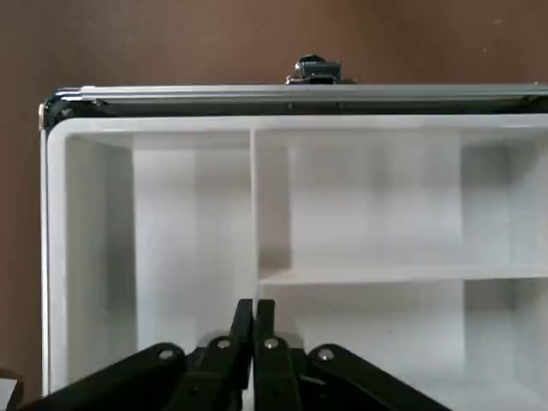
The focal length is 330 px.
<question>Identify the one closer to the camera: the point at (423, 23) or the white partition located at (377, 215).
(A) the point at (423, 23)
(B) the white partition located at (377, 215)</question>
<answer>(B)</answer>
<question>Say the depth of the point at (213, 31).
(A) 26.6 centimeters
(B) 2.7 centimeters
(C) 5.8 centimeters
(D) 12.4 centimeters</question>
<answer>(A)</answer>
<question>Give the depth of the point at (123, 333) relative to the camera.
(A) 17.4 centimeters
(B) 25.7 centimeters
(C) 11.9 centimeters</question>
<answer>(A)</answer>
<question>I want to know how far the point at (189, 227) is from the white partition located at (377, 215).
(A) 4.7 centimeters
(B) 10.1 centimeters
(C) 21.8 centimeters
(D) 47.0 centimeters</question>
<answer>(B)</answer>
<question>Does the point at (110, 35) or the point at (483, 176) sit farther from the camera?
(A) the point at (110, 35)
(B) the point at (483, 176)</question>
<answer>(A)</answer>
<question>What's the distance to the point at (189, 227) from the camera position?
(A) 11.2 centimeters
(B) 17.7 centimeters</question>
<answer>(B)</answer>
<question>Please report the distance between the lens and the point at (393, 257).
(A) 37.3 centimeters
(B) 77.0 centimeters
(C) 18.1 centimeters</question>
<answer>(C)</answer>
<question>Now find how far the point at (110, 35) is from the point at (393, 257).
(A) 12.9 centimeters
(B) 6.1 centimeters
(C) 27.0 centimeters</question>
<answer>(C)</answer>
